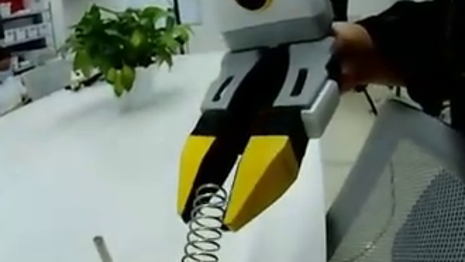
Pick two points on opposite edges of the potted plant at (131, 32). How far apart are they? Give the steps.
Actual size ≈ 23.0 cm
Endpoints: (104, 75), (148, 7)
Size in pixels = √((148 − 104)² + (75 − 7)²) = 81 px
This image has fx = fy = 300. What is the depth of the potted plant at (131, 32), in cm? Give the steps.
Depth = focal length × actual size / size in pixels = 300 × 23.0 / 81 = 85.2 cm
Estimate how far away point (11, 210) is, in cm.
42.0
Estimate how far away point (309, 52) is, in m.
0.175
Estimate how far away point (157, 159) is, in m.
0.563
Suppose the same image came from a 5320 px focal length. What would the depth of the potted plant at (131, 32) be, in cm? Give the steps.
Depth = focal length × actual size / size in pixels = 5320 × 23.0 / 81 = 1510.6 cm
